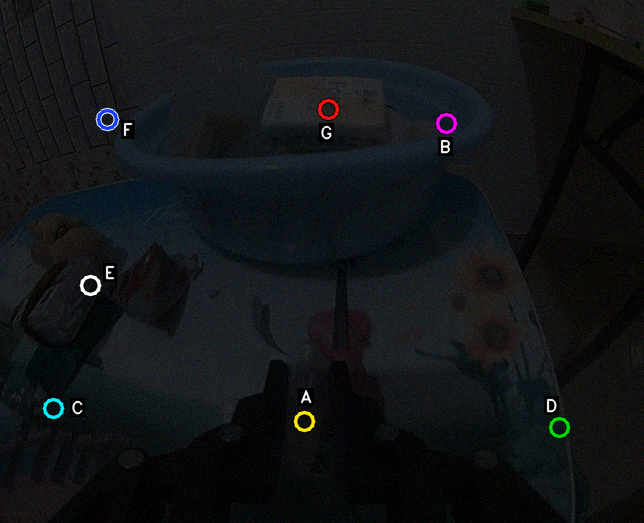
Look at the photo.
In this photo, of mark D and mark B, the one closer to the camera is mark D.
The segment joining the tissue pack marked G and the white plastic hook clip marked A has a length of 0.143 meters.
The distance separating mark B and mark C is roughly 0.327 meters.
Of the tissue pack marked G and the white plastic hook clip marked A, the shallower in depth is the white plastic hook clip.
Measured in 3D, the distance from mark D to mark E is 0.277 meters.
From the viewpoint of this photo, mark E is 0.163 meters away.
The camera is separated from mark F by 0.682 meters.
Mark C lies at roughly 0.133 meters from the camera.
